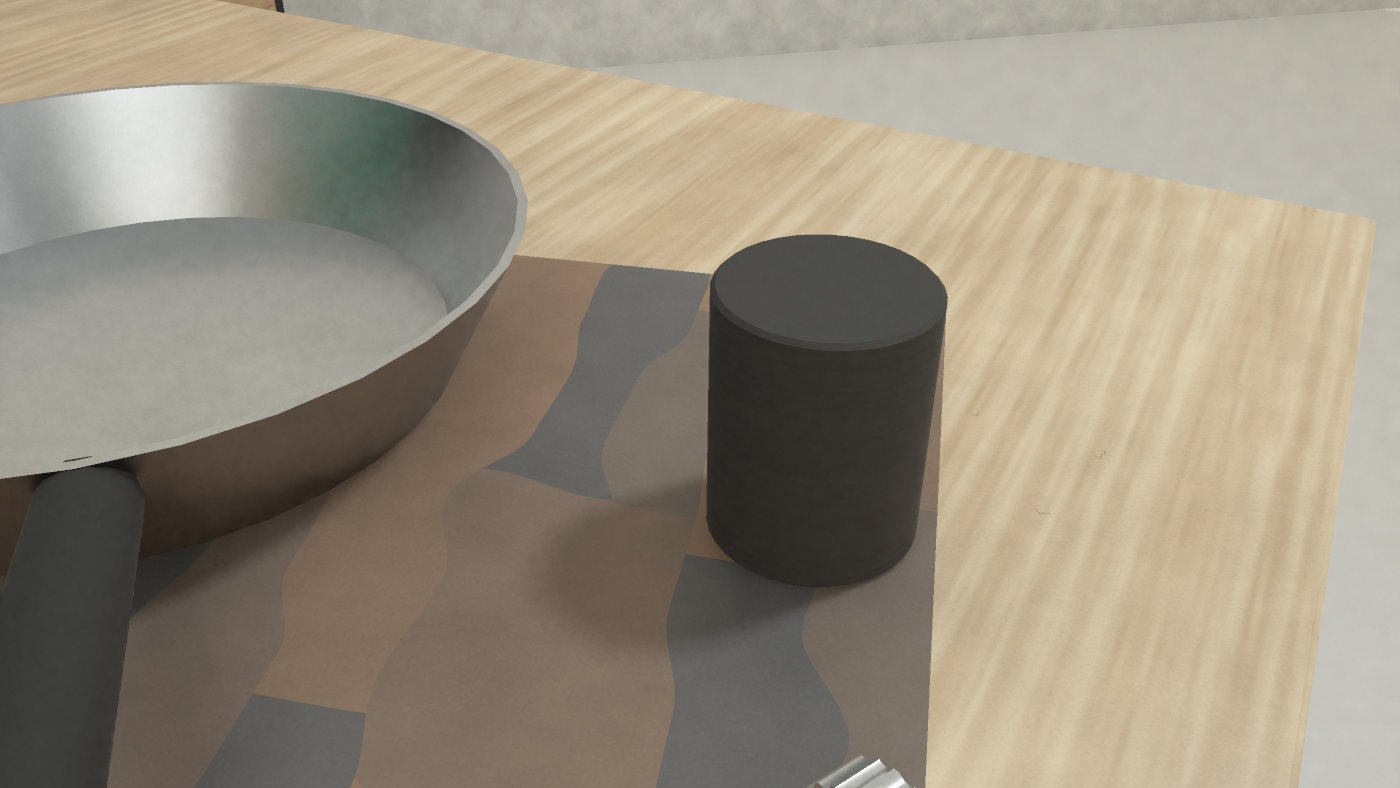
nearest to cam (the cylinder @ (820, 405)|point (54, 780))	Point (54, 780)
more distant of point (287, 231) / point (115, 753)	Point (287, 231)
far object point (212, 411) vs point (58, 86)	Point (58, 86)
point-to-point distance the cylinder @ (820, 405)–point (54, 780)	0.156 m
